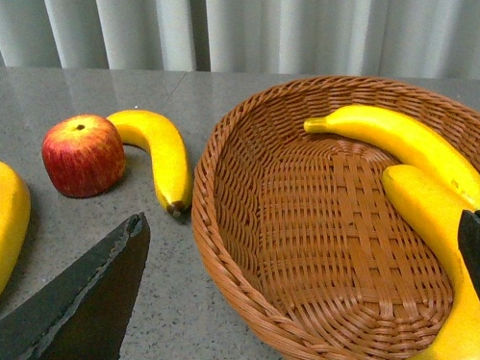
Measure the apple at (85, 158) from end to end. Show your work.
Physical span ≈ 7.5 cm
Edges: (68, 118), (99, 192)
Apparent span = √((99 − 68)² + (192 − 118)²) = 80 px
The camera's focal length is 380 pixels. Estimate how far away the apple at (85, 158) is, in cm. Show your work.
Depth = focal length × physical span / apparent span = 380 × 7.5 / 80 = 35.6 cm
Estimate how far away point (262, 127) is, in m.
0.381
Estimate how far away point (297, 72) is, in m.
0.643
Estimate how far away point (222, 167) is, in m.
0.295
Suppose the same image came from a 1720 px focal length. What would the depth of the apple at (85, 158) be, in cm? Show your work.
Depth = focal length × physical span / apparent span = 1720 × 7.5 / 80 = 161.2 cm
